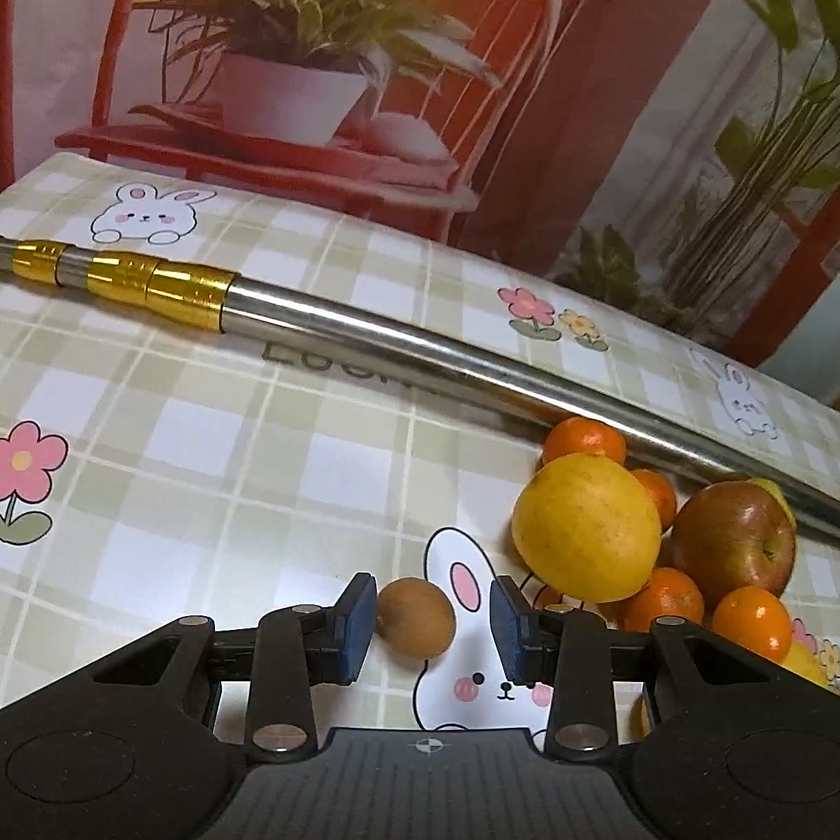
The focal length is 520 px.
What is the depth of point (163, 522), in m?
0.171
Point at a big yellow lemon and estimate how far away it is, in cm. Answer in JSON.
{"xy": [586, 528], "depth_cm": 17.7}
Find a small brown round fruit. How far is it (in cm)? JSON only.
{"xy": [415, 618], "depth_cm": 16.2}
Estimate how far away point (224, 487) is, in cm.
18.7
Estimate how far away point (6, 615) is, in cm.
12.8
